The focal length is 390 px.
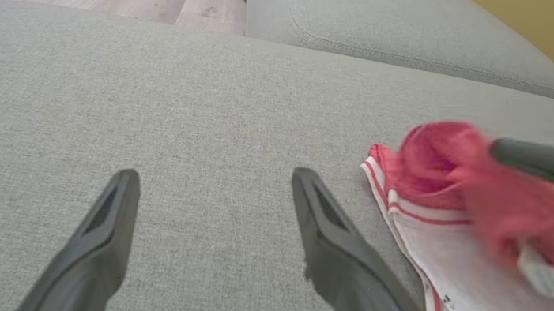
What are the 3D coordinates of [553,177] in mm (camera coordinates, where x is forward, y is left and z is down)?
(171, -110, 9)

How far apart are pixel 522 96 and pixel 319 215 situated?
19.92 inches

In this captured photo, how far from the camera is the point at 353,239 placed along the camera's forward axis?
0.278 feet

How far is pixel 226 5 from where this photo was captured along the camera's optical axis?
5.495 ft

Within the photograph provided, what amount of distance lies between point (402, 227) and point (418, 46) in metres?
0.523

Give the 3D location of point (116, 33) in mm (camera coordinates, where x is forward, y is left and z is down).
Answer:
(384, 169, -130)

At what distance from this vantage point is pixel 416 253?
22.3 centimetres

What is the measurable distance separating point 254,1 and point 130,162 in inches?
37.39

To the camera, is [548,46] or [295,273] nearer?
[295,273]

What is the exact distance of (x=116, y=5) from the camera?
1388 millimetres

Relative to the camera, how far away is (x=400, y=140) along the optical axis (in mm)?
328

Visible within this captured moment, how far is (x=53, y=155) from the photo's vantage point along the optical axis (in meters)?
0.224

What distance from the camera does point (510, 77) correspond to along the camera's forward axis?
704 mm

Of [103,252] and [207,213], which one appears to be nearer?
[103,252]

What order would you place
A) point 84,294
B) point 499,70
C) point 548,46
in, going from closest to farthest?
point 84,294 < point 499,70 < point 548,46

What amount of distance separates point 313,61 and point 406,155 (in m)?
0.224

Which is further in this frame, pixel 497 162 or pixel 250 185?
pixel 250 185

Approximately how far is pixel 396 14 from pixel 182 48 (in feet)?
1.603

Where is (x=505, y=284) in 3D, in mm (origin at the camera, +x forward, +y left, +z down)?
(211, -113, 65)

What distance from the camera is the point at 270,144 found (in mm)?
283

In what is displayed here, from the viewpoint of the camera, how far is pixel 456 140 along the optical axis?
8.71 inches

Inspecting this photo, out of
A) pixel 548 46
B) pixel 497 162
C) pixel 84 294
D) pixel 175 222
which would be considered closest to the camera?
pixel 84 294

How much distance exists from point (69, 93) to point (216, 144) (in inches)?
4.85
